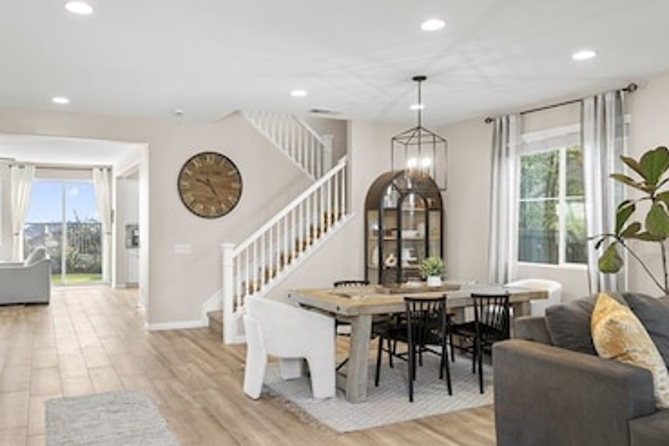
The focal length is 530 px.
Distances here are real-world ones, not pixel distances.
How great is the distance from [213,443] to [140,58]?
117 inches

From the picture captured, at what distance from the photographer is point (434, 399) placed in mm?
4199

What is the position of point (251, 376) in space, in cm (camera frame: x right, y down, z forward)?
(-65, 118, 405)

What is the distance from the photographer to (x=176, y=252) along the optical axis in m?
6.79

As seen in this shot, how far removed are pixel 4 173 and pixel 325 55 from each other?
30.3 feet

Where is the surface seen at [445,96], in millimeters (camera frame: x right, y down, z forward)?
(1136, -1332, 5829)

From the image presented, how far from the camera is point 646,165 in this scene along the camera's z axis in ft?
15.5

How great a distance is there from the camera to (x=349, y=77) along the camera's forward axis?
4925mm

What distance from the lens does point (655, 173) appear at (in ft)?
15.3

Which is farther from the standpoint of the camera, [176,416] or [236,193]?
[236,193]

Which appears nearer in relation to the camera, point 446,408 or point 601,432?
point 601,432

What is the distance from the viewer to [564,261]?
610cm

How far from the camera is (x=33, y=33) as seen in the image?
3514mm

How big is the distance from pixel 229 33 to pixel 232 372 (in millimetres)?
2881

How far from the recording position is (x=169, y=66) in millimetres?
4395

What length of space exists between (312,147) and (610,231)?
3.94 m

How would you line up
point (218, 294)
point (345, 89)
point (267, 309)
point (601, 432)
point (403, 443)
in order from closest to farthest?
point (601, 432) < point (403, 443) < point (267, 309) < point (345, 89) < point (218, 294)

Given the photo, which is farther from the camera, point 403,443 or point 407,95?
point 407,95

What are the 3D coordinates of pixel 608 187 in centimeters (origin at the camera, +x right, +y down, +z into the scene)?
(258, -34, 546)

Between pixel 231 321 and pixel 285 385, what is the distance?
5.82 ft

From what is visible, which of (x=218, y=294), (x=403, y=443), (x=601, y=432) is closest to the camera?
(x=601, y=432)

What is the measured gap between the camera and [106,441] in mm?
3108

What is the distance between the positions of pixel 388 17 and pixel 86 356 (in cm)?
428
